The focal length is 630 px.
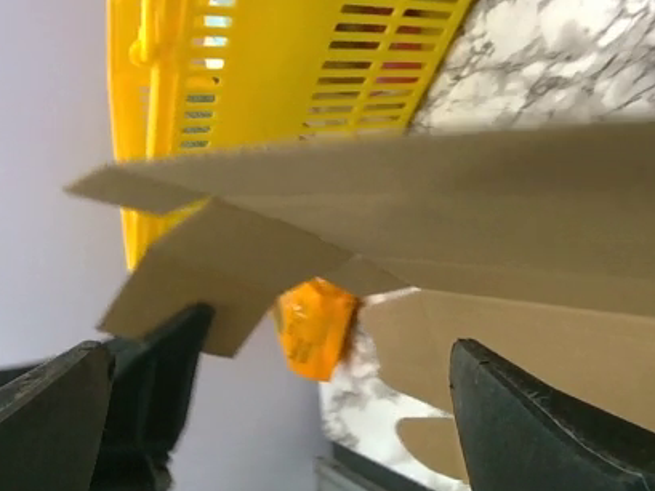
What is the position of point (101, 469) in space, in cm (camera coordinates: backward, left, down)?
(-31.5, 11.7, 11.6)

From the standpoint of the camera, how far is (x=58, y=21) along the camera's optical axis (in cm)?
79.4

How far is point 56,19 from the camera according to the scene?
79.3cm

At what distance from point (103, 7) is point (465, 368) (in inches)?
32.45

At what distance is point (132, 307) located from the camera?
297 mm

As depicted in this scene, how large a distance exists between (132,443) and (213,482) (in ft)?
1.750

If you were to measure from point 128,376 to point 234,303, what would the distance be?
64mm

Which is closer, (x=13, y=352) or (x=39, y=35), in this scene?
(x=13, y=352)

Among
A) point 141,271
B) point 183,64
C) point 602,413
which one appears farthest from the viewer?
point 183,64

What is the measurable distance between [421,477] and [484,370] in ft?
1.666

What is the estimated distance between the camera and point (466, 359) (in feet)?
0.439

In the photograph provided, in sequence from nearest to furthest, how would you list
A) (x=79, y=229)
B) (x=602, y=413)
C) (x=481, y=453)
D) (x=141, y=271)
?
(x=602, y=413), (x=481, y=453), (x=141, y=271), (x=79, y=229)

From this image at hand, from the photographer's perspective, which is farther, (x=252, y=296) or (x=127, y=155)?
(x=127, y=155)

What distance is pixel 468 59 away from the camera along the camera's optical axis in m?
0.488

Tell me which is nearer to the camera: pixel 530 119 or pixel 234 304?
pixel 234 304

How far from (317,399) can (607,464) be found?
0.817m

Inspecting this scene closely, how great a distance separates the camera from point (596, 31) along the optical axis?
0.370 meters

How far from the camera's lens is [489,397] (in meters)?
0.117

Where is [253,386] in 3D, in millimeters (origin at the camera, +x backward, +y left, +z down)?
(-836, 99, 190)

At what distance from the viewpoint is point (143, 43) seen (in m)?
0.379

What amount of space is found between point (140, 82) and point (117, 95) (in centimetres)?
3.2

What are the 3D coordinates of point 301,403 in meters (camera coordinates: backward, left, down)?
(-0.857, 0.036, 0.218)

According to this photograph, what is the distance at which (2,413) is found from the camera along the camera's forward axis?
0.313 feet
